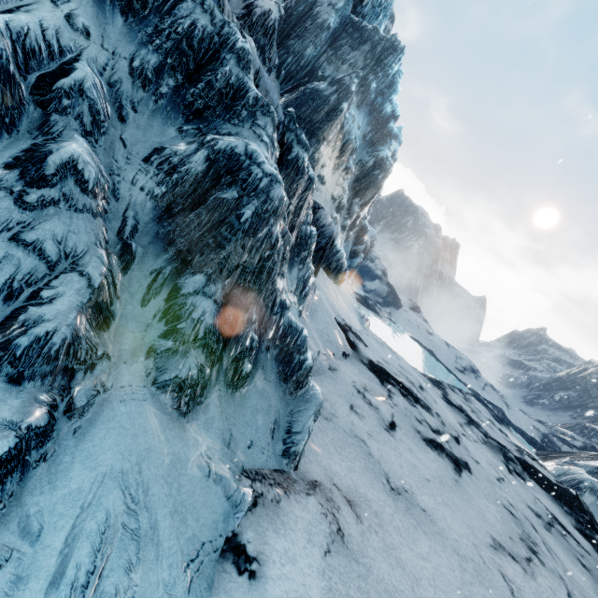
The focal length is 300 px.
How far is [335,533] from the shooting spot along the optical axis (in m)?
3.93

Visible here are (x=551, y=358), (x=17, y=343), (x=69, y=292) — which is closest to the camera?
(x=17, y=343)

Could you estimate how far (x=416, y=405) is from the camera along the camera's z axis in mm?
10773

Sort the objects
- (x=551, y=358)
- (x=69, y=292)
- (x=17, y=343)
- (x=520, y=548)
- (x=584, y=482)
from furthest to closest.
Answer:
(x=551, y=358) → (x=584, y=482) → (x=520, y=548) → (x=69, y=292) → (x=17, y=343)

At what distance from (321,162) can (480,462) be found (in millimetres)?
15857

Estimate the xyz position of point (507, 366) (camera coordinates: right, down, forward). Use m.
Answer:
(50.64, 16.43, 72.50)

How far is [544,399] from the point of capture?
190 feet

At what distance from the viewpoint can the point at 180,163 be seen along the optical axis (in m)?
3.34

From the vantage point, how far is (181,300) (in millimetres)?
3064

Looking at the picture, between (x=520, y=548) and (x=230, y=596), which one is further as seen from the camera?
(x=520, y=548)

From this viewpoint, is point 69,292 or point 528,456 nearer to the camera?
point 69,292

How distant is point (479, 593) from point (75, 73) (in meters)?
9.08

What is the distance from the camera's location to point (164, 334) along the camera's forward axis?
2.91 m

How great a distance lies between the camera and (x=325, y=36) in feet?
54.3

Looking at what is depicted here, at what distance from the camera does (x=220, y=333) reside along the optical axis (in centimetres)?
351

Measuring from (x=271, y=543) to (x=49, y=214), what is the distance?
3680 millimetres

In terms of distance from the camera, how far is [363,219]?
22.0 meters

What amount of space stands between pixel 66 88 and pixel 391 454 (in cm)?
819

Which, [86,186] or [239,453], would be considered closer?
[86,186]

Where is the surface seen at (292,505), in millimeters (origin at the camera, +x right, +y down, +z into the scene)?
(-76, 2575, 3736)

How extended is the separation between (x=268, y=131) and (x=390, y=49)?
1934 centimetres

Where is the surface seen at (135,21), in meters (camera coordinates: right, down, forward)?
(-1.88, -3.20, 3.45)

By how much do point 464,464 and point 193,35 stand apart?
12856 mm
